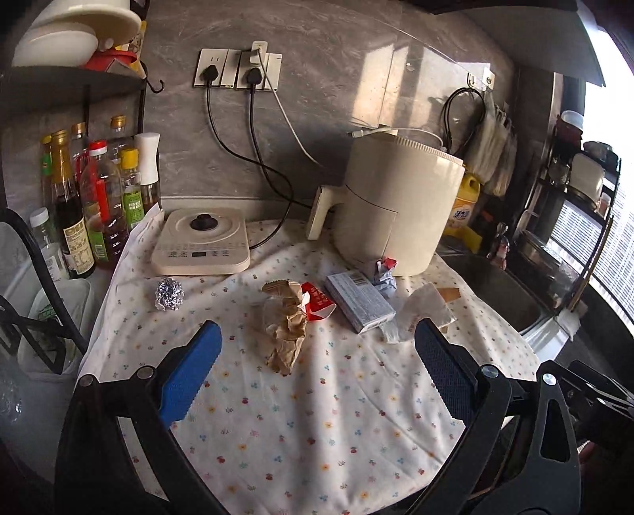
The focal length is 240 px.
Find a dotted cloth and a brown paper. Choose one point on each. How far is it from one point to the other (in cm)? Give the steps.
Dotted cloth: pixel (351, 433), depth ≈ 19.9 cm
Brown paper: pixel (287, 329), depth ≈ 28.5 cm
Difference across the image ≈ 11.7 cm
Depth difference = 28.5 - 19.9 = 8.6 cm
Distance = √(difference across the image² + depth difference²) = √(11.7² + 8.6²) = 14.5 cm
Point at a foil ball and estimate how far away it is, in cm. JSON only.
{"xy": [170, 294], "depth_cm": 27.3}
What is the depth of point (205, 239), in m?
0.405
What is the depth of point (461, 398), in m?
0.063
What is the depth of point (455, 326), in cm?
36.3
